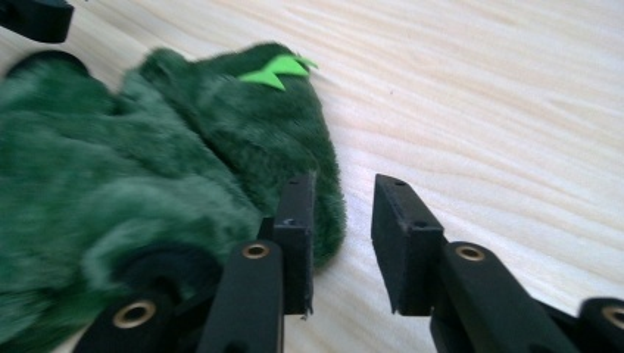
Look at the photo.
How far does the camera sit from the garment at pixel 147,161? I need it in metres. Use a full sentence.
The garment at pixel 147,161 lies at roughly 0.112 metres from the camera.
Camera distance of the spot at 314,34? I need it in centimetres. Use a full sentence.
Relative to the camera, the spot at 314,34 sits at a depth of 21.5 centimetres.
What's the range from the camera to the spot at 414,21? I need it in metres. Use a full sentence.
The depth of the spot at 414,21 is 0.217 metres.
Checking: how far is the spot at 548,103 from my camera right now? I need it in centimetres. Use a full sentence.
From the viewpoint of this photo, the spot at 548,103 is 17.7 centimetres away.
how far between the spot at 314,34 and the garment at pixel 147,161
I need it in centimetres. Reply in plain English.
Straight-line distance, the spot at 314,34 to the garment at pixel 147,161: 14.9 centimetres.
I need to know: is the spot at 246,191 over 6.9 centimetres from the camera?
Yes
